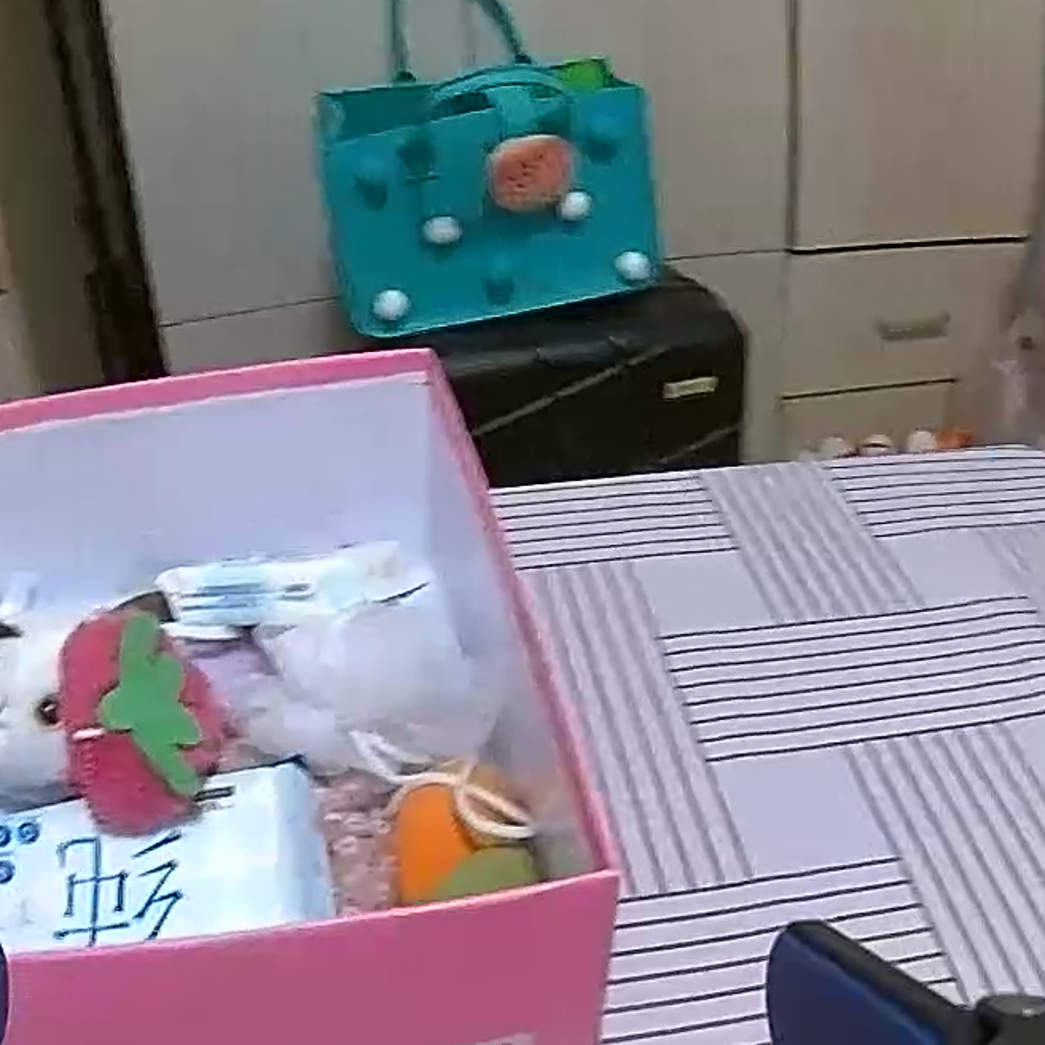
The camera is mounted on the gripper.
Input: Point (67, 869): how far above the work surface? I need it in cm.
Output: 3.3 cm
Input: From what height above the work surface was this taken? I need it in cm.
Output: 30.1 cm
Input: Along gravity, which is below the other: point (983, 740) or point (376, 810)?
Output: point (983, 740)
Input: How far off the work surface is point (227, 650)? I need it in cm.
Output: 3.8 cm
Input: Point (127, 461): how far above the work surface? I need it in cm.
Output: 8.0 cm
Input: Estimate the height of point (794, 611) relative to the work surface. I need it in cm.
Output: 0.0 cm
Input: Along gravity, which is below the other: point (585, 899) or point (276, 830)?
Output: point (276, 830)
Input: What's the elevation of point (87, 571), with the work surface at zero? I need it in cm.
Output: 3.0 cm
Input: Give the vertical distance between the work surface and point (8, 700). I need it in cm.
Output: 6.6 cm
